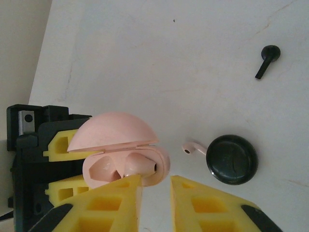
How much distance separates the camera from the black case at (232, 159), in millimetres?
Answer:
That's 180 millimetres.
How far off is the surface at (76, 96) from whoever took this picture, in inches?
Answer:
That's 15.6 inches.
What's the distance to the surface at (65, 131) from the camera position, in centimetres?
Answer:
Somewhere near 12.2 centimetres.
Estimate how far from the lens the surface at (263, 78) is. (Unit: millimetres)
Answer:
It's about 186 millimetres away.
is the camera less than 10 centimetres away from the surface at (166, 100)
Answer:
nope
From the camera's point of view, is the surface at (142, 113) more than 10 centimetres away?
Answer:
yep
